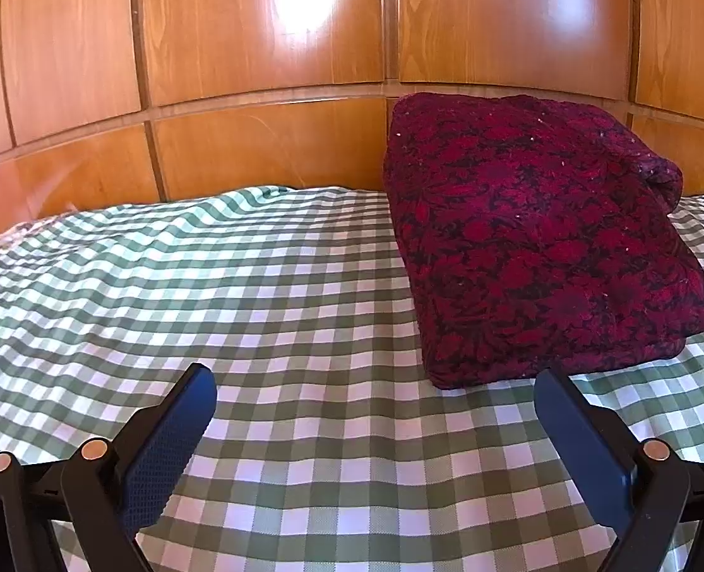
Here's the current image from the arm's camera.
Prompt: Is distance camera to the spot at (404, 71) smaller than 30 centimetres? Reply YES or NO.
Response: NO.

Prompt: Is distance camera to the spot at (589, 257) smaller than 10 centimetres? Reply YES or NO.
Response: NO.

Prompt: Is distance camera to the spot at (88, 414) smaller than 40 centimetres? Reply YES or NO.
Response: YES.

